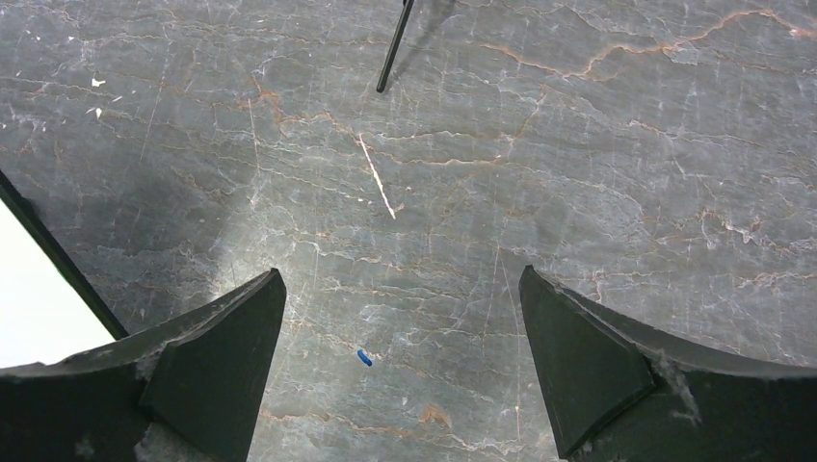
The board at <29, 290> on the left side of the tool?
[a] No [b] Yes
b
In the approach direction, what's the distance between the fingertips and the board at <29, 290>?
2.9 cm
